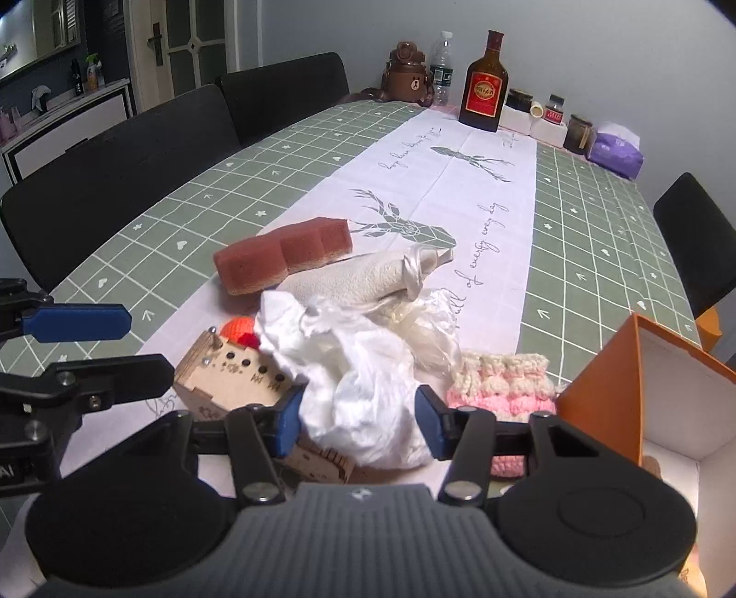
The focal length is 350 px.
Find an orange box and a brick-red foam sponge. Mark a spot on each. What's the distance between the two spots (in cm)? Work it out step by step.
Orange box: pixel (635, 399), depth ≈ 13.0 cm
Brick-red foam sponge: pixel (251, 264), depth ≈ 26.9 cm
Difference in the image plane ≈ 24.3 cm
Depth difference = 26.9 - 13.0 = 13.9 cm
Straight-line distance = √(difference in the image plane² + depth difference²) = √(24.3² + 13.9²) = 28.0 cm
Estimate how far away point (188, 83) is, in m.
1.253
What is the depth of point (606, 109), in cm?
62.9
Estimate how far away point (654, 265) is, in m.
0.407
